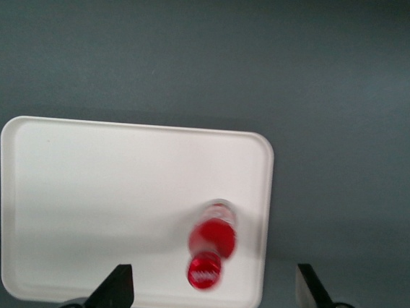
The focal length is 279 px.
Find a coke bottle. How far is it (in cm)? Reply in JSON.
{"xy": [211, 242], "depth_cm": 25.4}
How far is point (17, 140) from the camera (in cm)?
39.0
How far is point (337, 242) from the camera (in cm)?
40.4
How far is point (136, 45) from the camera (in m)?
0.379
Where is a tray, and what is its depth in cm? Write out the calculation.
Pixel: (102, 195)
Edge pixels: (1, 207), (268, 226)
Apparent span = √((268 - 1)² + (226 - 207)²) = 268 px
True span ≈ 38.7 cm
Depth = focal length × true span / apparent span = 279 × 38.7 / 268 = 40.3 cm
